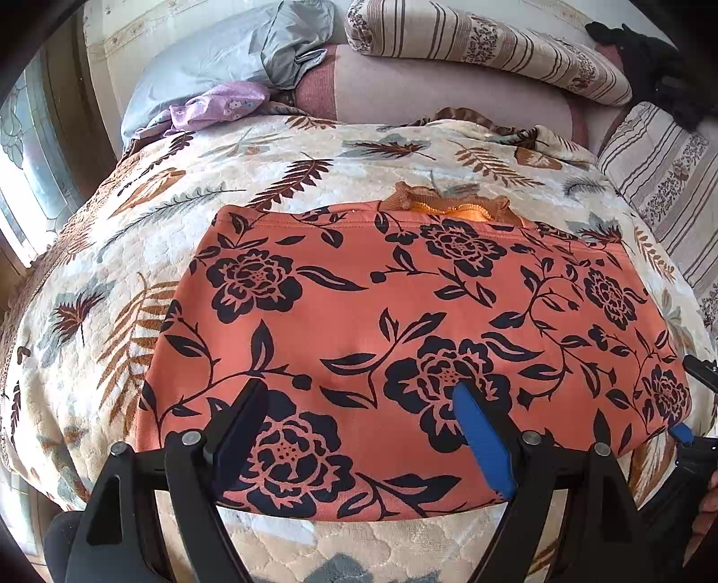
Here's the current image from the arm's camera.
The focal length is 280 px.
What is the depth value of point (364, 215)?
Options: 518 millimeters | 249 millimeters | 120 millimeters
249 millimeters
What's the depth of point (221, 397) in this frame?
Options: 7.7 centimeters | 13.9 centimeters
13.9 centimeters
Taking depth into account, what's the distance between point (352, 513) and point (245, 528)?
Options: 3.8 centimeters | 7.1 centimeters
7.1 centimeters
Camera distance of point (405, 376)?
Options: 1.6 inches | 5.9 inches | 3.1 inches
5.9 inches
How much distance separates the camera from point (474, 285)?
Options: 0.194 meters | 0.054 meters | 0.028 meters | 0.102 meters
0.194 meters
